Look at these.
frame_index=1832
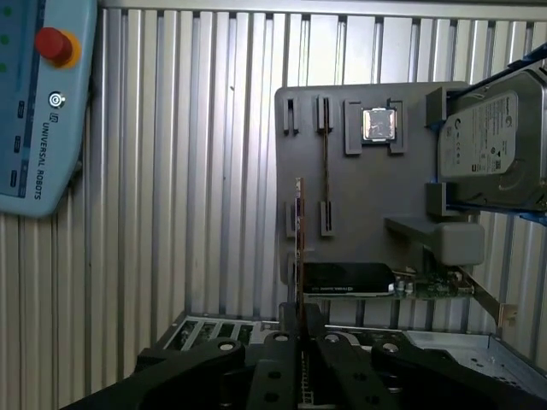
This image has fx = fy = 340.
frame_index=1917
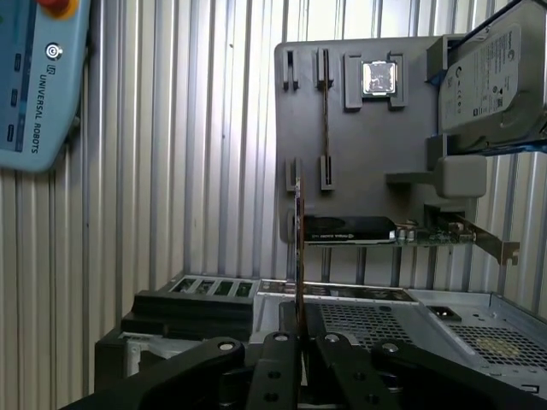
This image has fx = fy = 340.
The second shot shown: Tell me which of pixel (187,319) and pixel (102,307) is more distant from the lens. Pixel (102,307).
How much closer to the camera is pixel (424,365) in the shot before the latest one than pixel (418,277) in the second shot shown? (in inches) 11.0 inches.
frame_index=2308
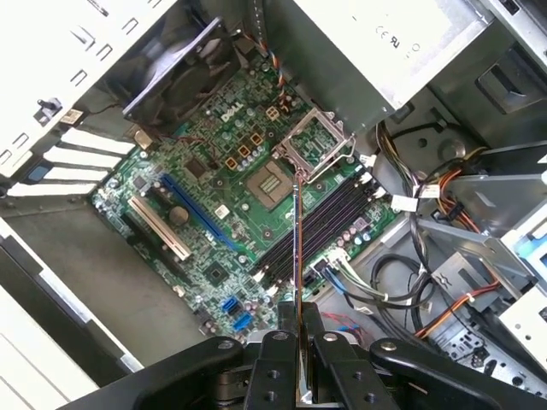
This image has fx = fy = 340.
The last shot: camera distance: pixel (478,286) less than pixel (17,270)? No.
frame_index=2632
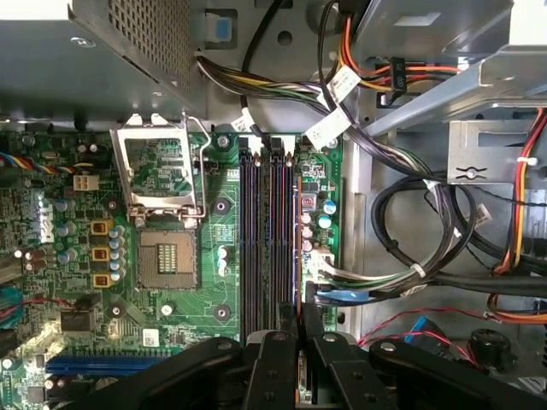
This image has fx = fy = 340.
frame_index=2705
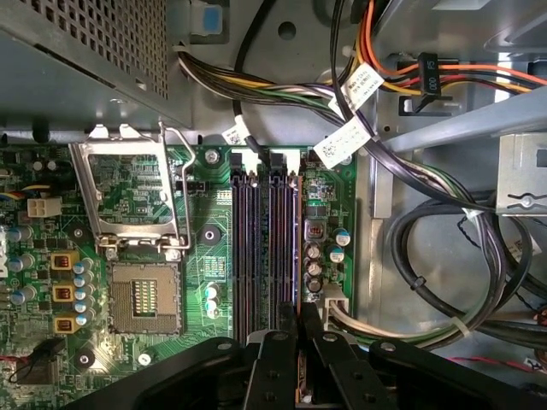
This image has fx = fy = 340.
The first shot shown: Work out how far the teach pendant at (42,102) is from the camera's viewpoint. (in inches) 13.2 inches.
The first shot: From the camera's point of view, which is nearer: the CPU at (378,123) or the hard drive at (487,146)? The hard drive.
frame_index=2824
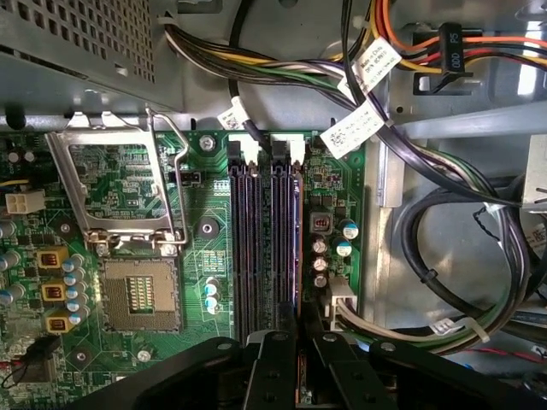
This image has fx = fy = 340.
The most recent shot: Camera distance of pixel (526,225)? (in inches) 6.8 inches.
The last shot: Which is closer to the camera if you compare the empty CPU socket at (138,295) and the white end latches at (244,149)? The white end latches.
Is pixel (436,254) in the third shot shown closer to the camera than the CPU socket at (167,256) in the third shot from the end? No.
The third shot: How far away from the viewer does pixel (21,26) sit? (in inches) 7.9 inches.
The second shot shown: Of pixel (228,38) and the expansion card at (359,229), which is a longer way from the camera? Pixel (228,38).
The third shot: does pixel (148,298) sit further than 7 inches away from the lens Yes.
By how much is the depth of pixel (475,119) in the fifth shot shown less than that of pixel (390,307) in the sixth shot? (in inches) 4.1 inches.
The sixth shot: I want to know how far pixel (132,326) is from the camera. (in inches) 7.2 inches.
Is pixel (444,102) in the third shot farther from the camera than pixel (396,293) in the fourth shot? Yes.
